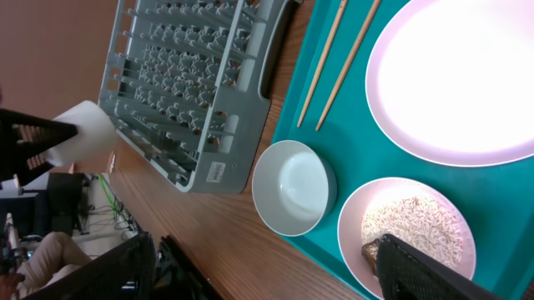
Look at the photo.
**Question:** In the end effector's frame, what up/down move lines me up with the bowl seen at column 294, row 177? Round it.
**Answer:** 5 inches down

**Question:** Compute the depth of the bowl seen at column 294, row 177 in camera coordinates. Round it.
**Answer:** 15 inches

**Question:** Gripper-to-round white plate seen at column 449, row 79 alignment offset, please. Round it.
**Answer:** 7 inches to the right, 1 inch up

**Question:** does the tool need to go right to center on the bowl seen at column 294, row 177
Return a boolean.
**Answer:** True

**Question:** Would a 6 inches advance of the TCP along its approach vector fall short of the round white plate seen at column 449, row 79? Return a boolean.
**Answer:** True

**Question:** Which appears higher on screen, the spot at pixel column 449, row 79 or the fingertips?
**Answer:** The spot at pixel column 449, row 79

